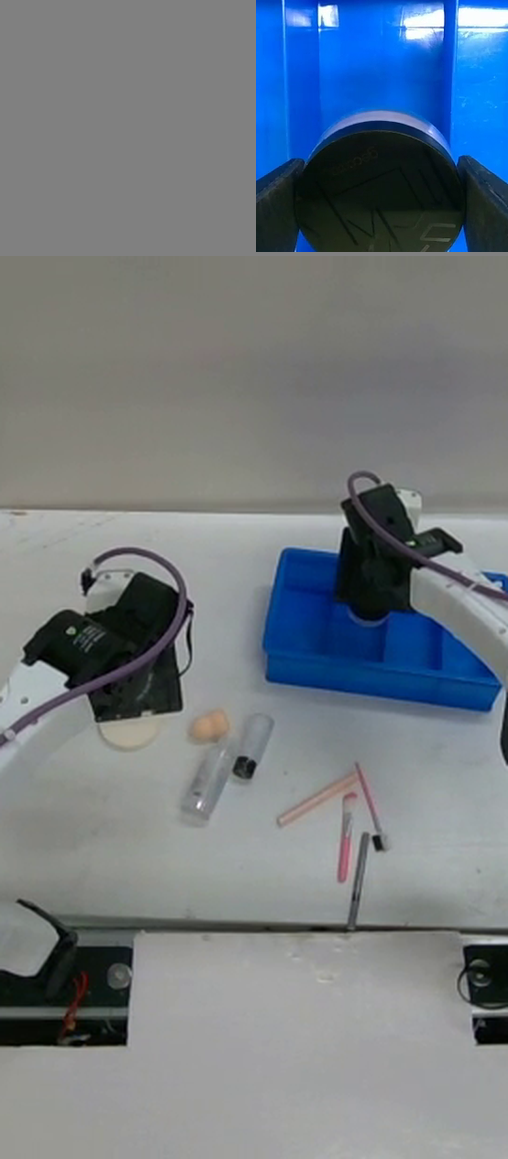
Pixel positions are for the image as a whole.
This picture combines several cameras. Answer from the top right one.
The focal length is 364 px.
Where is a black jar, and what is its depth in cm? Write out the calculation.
Position in the image: (379, 207)
Edges: (295, 194), (463, 194)
Apparent size = 463 - 295 = 168 px
Real size ~ 5.7 cm
Depth = focal length * real size / apparent size = 364 * 5.7 / 168 = 12.4 cm
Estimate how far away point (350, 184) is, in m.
0.121
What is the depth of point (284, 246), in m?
0.116
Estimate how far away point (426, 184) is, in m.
0.120
